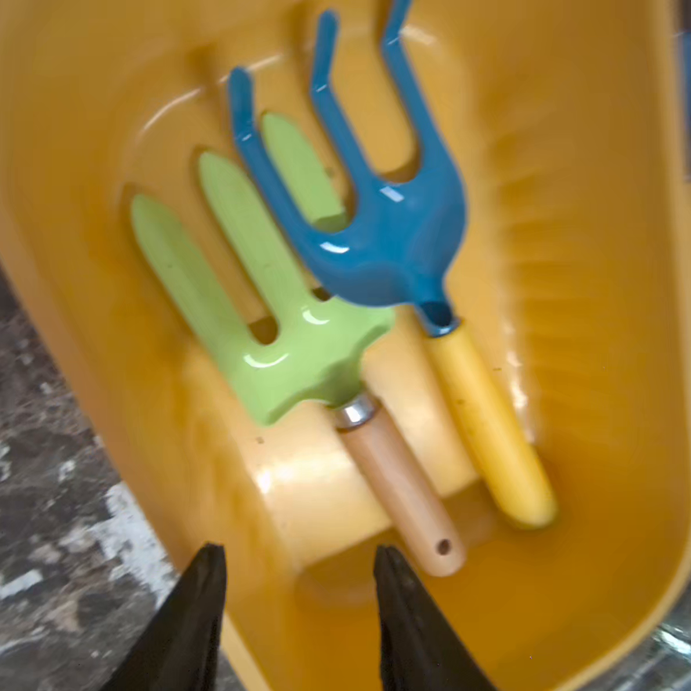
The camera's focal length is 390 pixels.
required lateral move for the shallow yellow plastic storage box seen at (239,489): left
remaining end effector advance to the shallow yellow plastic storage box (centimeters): 5.1
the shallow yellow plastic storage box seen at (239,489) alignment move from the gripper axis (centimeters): 2.3 left and 2.8 down
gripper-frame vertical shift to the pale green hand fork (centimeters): 1.3 up
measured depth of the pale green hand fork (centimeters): 15.1
